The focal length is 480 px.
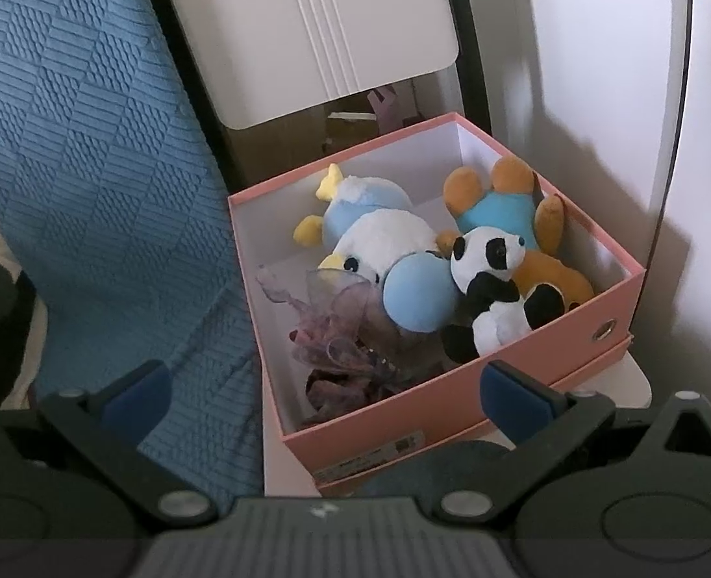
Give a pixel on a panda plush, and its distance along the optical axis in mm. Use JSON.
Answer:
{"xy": [491, 283], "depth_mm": 340}

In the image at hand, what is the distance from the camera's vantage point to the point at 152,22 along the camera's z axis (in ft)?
1.270

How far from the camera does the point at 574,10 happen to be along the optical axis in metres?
0.385

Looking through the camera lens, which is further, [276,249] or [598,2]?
[276,249]

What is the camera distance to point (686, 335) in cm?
39.2

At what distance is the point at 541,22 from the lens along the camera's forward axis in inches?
18.31

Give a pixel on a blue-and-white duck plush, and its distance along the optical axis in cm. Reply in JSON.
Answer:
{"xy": [384, 244], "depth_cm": 39.2}

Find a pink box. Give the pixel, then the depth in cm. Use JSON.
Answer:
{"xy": [449, 401], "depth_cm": 32.6}

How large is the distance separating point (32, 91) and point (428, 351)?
485 millimetres

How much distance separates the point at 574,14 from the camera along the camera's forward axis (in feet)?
1.279

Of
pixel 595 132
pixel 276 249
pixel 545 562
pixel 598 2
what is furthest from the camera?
pixel 276 249

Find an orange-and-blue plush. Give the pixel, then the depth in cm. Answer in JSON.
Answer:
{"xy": [506, 206], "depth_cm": 40.7}

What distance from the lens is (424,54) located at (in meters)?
0.474

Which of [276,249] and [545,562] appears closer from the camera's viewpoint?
[545,562]

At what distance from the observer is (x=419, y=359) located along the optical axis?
376 millimetres

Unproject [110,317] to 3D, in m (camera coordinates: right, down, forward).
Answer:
(-0.323, 0.041, 0.586)

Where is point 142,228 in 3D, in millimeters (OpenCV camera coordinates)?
(-253, -70, 537)

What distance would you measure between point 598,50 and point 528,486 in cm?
45.0

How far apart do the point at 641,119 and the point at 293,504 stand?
424 mm

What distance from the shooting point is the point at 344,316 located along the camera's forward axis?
0.389m

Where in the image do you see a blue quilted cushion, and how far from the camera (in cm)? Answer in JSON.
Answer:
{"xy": [72, 160], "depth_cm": 47.0}

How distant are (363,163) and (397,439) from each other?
321mm
